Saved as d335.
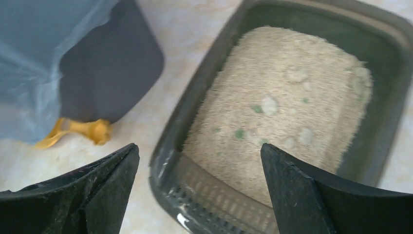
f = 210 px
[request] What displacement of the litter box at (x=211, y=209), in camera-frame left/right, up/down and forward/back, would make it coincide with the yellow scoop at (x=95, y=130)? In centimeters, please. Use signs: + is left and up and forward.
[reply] 18.3, 9.1, 7.9
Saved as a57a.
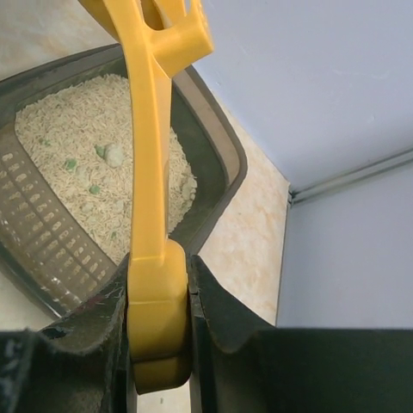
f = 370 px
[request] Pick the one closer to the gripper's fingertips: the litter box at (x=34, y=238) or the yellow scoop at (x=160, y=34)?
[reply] yellow scoop
